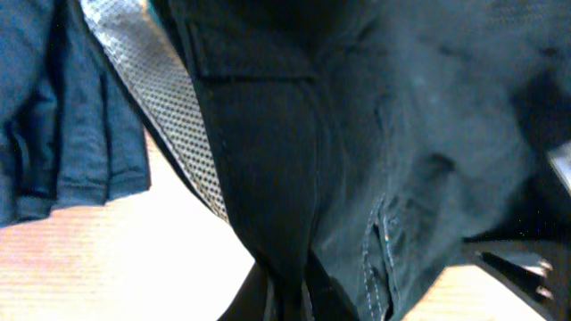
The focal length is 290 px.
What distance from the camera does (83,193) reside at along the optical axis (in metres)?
0.165

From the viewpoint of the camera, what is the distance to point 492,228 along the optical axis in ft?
0.776

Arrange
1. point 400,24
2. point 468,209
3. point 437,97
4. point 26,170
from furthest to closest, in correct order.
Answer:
point 468,209
point 437,97
point 400,24
point 26,170

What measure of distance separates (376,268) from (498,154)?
0.440ft

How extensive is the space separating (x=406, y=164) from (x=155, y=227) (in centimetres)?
19.4

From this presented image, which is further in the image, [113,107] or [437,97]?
[437,97]

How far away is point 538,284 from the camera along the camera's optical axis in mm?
204

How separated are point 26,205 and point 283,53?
16.9 cm

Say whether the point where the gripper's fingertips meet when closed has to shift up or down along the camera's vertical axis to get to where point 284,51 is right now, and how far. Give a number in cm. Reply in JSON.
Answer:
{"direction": "up", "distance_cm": 10.3}

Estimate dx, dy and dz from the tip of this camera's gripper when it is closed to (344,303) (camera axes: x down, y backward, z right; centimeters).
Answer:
(-0.4, 3.5, 1.3)

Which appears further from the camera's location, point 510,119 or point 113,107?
point 510,119

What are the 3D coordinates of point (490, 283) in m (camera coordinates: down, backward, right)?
(0.119, -0.279, 0.196)

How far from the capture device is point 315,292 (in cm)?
6.3

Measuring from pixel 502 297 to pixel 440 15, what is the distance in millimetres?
274

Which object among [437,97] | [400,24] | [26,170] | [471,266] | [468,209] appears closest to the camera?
[26,170]

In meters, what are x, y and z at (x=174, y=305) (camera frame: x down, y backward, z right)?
(0.112, -0.222, -0.088)

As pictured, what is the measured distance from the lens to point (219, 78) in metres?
0.163

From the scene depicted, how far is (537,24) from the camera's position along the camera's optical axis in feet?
0.675

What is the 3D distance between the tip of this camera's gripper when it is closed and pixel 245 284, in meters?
0.029

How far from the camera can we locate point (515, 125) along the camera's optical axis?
8.86 inches

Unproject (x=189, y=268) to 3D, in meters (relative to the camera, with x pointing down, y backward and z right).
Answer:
(0.081, -0.217, -0.074)

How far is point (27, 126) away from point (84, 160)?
0.099ft

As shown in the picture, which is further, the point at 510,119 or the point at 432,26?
the point at 510,119

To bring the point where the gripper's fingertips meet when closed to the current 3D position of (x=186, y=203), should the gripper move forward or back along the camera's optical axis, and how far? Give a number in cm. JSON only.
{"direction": "forward", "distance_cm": 10.9}

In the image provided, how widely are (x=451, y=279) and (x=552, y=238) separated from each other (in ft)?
0.333

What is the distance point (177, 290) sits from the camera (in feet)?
0.720

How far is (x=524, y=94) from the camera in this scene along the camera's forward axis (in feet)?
0.720
